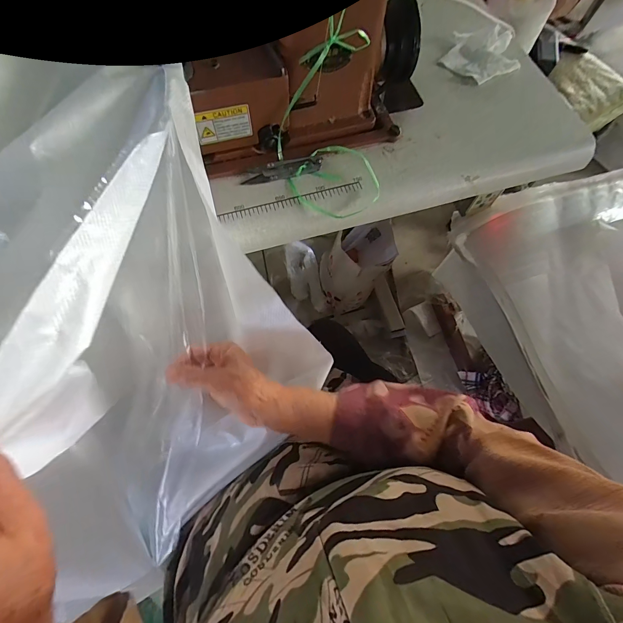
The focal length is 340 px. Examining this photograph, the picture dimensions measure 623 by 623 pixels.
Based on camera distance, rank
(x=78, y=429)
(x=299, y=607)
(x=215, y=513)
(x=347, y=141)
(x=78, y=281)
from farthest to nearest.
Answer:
(x=347, y=141) → (x=215, y=513) → (x=78, y=429) → (x=78, y=281) → (x=299, y=607)

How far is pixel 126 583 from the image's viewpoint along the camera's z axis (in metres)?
0.422

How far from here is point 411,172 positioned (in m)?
0.430

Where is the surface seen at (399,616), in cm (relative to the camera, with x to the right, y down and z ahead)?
(3.8, 13.0, 14.3)

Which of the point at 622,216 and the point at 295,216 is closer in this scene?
the point at 295,216

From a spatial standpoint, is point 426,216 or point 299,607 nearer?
point 299,607

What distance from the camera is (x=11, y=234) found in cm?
30.3

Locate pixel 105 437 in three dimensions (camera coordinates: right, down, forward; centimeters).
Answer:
(-24.6, 15.0, 40.1)

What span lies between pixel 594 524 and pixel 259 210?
395 mm

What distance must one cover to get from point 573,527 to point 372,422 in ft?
0.559

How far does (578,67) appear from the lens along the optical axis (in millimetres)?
997

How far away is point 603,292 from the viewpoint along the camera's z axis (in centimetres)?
58.0

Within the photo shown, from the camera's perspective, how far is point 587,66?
39.42 inches

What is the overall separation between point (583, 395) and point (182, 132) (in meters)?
0.634

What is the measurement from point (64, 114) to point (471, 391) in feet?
3.452

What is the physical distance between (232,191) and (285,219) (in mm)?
73

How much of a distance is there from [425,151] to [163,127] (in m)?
0.321

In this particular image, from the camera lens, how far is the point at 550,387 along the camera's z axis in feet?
1.680

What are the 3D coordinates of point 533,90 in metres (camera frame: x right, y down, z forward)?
(0.351, -0.349, 0.531)

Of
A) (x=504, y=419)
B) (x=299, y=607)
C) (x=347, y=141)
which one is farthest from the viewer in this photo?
(x=504, y=419)

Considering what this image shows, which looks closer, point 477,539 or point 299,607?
point 299,607

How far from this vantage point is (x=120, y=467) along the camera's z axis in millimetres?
418

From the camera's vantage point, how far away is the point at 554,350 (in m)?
0.535
